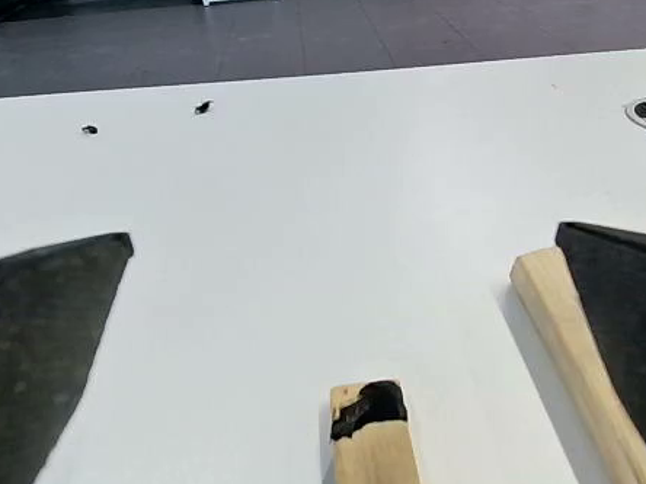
1. Which is the more faraway one, the spot at column 29, row 375 or the spot at column 475, row 298?
spot at column 475, row 298
2. The spot at column 607, row 324 and the spot at column 202, row 282: which is further from the camera?
spot at column 202, row 282
3. which of the spot at column 374, row 231 and the spot at column 380, row 87 does the camera see from farther away
spot at column 380, row 87
4. Between the spot at column 169, row 433 and the spot at column 475, row 298, what's the distance, in centimetres? Leave out the unit.
16.0
5. For the log: distance between the spot at column 380, row 87 and the spot at column 29, row 375, in centimetres? Leave out the unit.
40.8
